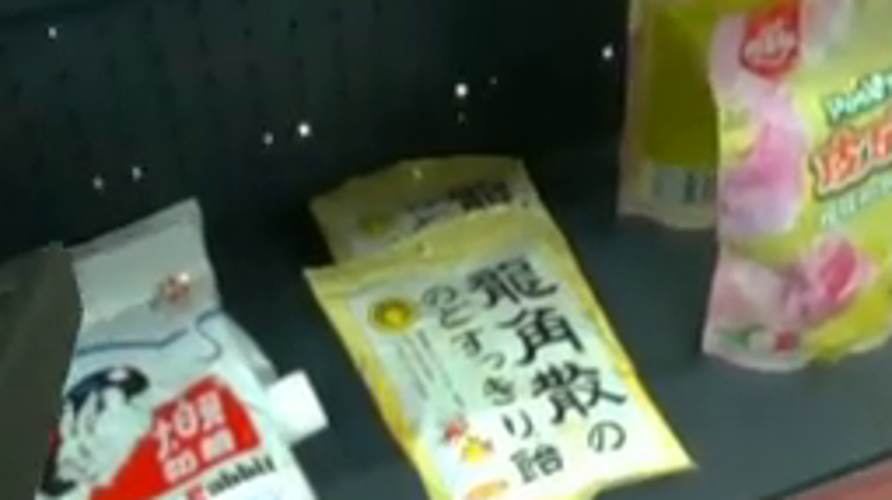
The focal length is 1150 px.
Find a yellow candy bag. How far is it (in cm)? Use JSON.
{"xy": [529, 428], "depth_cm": 55.1}
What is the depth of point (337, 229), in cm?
65.7
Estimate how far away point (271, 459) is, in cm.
52.5
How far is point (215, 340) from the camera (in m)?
0.56
